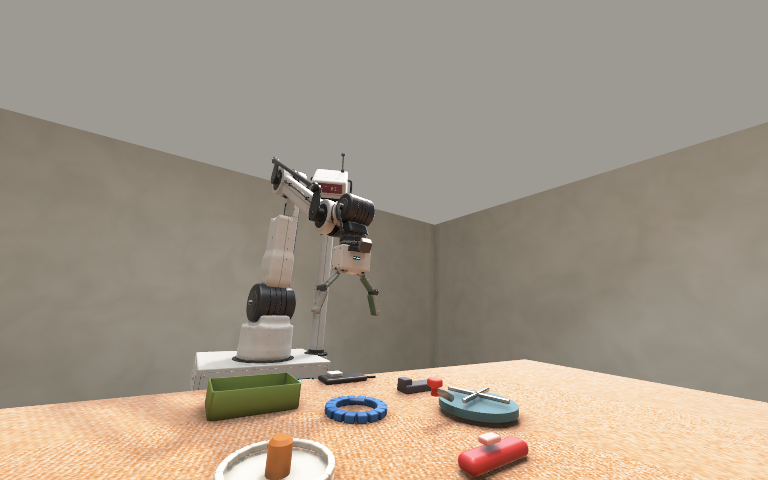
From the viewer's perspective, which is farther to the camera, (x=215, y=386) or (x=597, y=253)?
(x=597, y=253)

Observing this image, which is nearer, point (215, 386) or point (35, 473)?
point (35, 473)

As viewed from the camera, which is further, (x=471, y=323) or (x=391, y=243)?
(x=391, y=243)

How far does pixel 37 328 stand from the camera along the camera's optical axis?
7.408ft

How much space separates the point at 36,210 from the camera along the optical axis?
7.757 ft

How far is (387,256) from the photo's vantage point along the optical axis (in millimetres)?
4270

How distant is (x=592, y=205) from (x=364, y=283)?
3208mm

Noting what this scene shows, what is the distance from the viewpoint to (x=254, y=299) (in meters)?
0.931

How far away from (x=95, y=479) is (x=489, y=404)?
0.565 m

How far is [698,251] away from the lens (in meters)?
2.266

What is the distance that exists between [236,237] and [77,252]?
124.2cm

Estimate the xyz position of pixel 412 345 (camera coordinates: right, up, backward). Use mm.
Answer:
(427, -1582, -4244)

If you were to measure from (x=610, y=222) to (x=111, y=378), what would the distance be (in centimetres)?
479.5

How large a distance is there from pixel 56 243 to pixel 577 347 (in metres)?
4.854

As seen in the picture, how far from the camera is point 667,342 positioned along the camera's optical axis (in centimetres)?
232.4

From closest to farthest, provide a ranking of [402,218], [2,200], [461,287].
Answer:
1. [2,200]
2. [461,287]
3. [402,218]

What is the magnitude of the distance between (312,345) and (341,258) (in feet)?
1.973

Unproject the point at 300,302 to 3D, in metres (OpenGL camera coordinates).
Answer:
(-1.014, -0.759, -3.437)

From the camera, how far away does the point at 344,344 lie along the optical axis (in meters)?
3.655

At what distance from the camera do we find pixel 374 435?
43.5 centimetres

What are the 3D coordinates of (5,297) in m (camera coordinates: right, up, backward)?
(-2.936, -0.446, -2.196)

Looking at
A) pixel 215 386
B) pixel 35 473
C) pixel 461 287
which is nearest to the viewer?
pixel 35 473

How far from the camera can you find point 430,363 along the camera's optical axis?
172.17 inches
